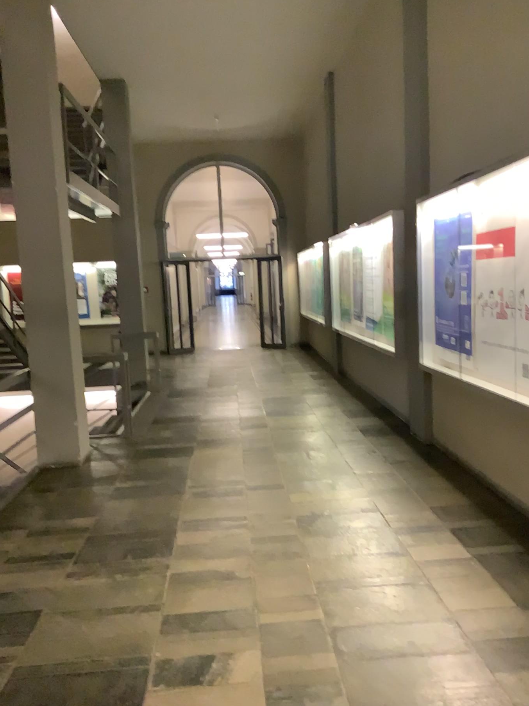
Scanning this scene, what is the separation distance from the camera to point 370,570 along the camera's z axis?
3.32 meters

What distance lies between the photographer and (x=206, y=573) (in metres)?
3.38

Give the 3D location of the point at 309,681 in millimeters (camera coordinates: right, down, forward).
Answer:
(175, 1288, 2435)

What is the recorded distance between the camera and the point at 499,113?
13.2 ft

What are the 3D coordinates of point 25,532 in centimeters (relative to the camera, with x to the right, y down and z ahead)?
(-159, 119, 413)

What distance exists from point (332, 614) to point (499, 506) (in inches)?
69.9

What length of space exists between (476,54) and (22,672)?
4.60 m

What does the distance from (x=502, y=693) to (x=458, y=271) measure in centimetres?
317

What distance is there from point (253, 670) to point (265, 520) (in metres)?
1.58

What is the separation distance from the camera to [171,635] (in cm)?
280

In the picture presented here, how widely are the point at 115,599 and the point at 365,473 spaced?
2.34 m

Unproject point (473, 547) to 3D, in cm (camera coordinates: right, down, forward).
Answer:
(120, 111, 356)

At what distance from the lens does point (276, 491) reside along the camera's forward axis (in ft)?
15.2

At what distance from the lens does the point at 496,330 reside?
13.5ft

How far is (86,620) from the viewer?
2.96 metres

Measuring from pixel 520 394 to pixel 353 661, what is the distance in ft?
6.30

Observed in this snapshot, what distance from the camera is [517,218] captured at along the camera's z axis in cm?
382

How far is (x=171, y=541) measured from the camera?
3826 mm
